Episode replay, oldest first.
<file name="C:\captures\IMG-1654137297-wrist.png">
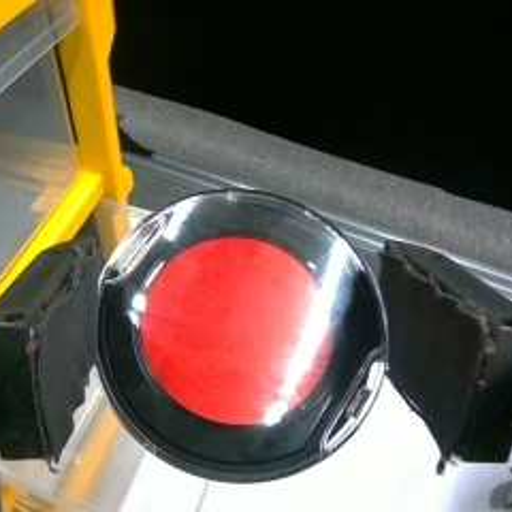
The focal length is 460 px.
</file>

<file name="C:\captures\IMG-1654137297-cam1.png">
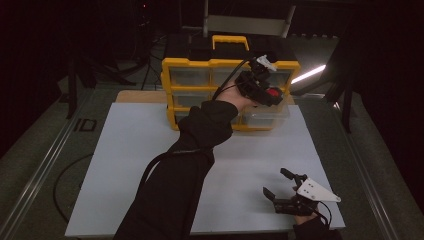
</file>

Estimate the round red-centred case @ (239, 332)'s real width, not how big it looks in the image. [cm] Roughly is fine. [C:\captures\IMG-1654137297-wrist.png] 5 cm
